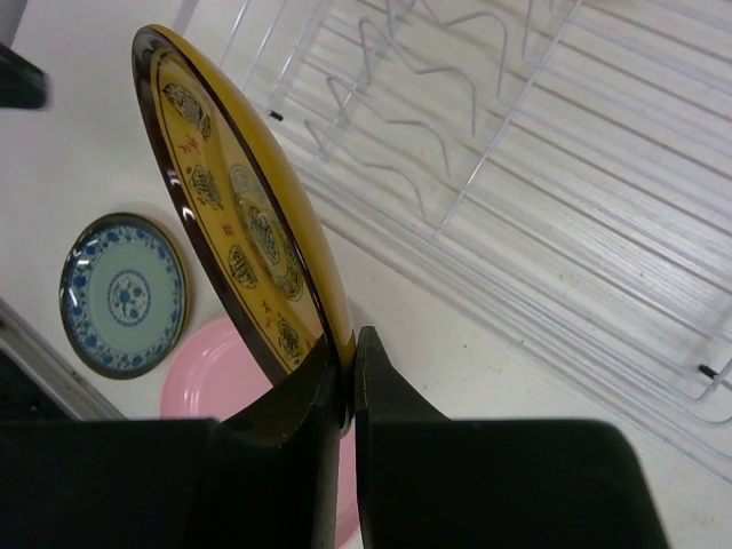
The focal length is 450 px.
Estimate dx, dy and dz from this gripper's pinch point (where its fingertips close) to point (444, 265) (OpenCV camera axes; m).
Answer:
(0.061, -0.027, 0.182)

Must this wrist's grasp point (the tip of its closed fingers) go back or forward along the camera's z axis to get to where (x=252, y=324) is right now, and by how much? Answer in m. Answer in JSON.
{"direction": "forward", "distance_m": 0.039}

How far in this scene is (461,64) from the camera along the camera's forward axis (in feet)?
1.06

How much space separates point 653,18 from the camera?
283mm

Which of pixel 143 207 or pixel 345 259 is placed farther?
pixel 143 207

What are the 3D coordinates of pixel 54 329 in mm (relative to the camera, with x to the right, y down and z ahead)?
(-331, 57, 465)

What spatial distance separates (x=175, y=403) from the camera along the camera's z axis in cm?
37.7

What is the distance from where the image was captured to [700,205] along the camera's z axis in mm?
279

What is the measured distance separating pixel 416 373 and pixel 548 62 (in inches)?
9.42

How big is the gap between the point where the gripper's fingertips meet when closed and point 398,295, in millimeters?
197

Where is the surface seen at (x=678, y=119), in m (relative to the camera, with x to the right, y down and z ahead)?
(0.197, -0.099, 0.281)

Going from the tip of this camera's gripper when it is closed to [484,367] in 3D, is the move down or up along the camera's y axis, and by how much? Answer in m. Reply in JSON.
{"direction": "down", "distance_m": 0.047}

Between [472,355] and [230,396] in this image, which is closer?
[472,355]

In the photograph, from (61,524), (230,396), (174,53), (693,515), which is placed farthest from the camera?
(230,396)

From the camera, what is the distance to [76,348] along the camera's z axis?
423 millimetres

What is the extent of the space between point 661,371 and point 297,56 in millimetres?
355

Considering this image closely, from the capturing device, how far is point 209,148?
6.36 inches

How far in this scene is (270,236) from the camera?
6.33 inches

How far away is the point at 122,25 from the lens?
423 mm

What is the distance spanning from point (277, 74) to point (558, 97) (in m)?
0.22

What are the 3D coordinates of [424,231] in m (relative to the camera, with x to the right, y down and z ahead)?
(0.042, -0.033, 0.335)

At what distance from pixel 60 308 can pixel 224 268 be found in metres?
0.35

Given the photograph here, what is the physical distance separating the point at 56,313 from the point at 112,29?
0.956 ft

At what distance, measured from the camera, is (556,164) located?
0.998 ft

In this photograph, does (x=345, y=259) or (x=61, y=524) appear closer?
(x=61, y=524)

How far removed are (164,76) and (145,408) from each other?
0.37 metres

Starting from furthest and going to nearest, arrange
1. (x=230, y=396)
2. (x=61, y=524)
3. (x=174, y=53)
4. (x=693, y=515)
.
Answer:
(x=230, y=396)
(x=693, y=515)
(x=174, y=53)
(x=61, y=524)
